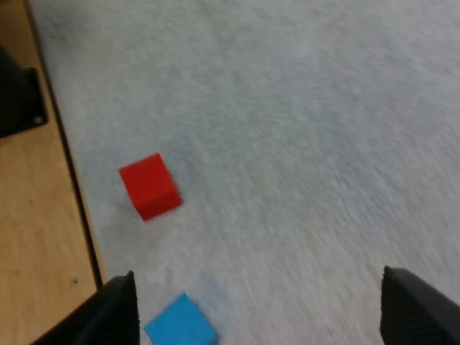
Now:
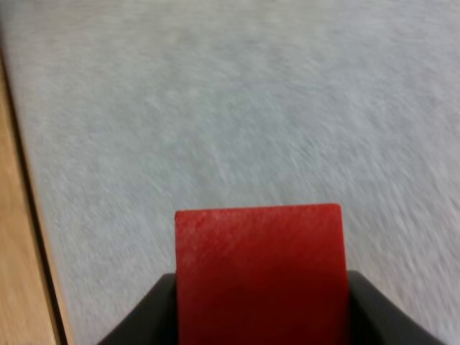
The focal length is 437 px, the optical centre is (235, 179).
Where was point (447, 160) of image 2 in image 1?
[365, 135]
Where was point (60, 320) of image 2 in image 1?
[96, 260]
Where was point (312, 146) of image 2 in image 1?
[267, 134]
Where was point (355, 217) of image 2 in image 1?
[300, 178]
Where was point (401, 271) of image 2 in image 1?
[335, 211]
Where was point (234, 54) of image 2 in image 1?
[210, 81]
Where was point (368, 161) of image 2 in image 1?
[307, 140]
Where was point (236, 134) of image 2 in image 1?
[213, 131]
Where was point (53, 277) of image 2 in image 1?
[91, 232]
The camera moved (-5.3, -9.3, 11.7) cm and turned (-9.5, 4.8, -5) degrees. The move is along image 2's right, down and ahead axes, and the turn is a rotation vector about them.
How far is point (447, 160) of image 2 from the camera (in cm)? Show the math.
In image 1: (365, 135)
Lens distortion: small
Without the rotation = (365, 135) rotated by (9.5, -4.8, 5) degrees = (336, 72)
Disparity in x = 336 - 447 = -111 px
Pixels from centre = 336 - 235 = 101 px
Depth = (focal length · move right - pixels from centre · move ahead) / disparity = (437 · (-5.3) - 101 · 11.7) / (-111) = (-2316.1 - 1181.7) / (-111) = -3497.8 / (-111) = 31.5 cm
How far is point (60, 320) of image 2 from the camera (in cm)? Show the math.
In image 1: (96, 260)
Lens distortion: small
Without the rotation = (96, 260) rotated by (9.5, -4.8, 5) degrees = (53, 174)
Disparity in y = 174 - 320 = -146 px
Pixels from centre = 174 - 179 = -5 px
Depth = (focal length · move down - pixels from centre · move ahead) / disparity = (437 · (-9.3) - (-5) · 11.7) / (-146) = (-4064.1 - (-58.5)) / (-146) = -4005.6 / (-146) = 27.4 cm
